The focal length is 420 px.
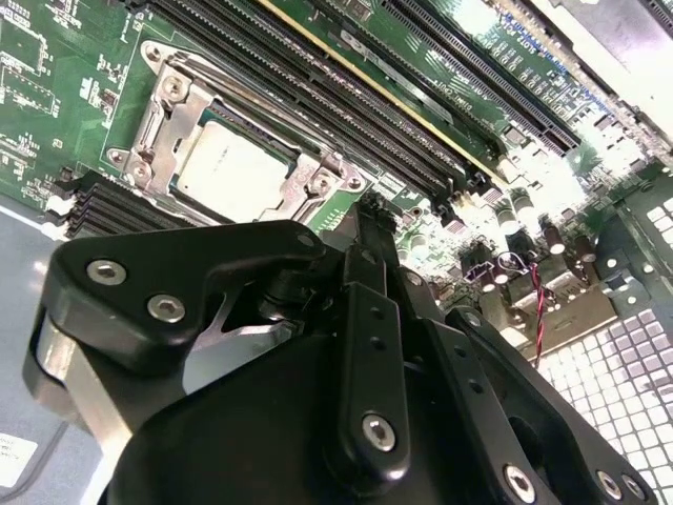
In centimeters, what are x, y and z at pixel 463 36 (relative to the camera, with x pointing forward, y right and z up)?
(13.7, 4.3, 7.1)

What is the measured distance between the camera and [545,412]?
3.57 inches

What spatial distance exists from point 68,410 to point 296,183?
0.12 meters

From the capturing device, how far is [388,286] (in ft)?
0.40

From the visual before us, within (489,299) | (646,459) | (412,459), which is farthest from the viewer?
(489,299)

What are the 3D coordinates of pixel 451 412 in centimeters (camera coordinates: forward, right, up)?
(7.6, 2.1, -3.0)

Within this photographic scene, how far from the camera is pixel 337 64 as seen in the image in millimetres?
149

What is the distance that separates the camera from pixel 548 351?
196 mm

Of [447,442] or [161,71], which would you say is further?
[161,71]

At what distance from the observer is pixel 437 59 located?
148 mm

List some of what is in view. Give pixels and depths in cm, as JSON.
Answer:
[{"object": "cpu", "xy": [226, 169], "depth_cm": 17.9}, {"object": "cover", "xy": [169, 100], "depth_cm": 16.4}]

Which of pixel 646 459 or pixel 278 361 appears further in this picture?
pixel 646 459

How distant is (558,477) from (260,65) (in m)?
0.15

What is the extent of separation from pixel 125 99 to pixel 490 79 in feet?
0.47

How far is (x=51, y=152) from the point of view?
0.631ft

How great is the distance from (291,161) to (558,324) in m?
0.14

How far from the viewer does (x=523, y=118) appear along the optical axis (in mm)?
147

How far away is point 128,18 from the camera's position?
0.15m
